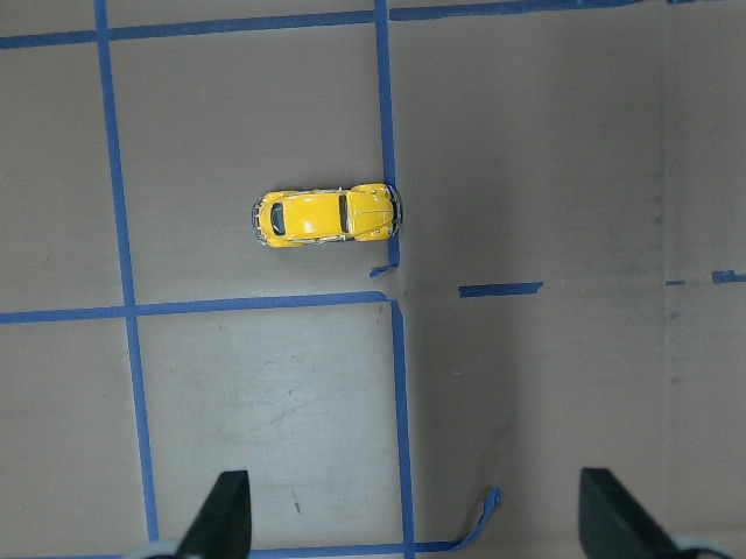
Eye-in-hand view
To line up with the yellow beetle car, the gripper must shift left.
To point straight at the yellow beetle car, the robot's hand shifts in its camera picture up.
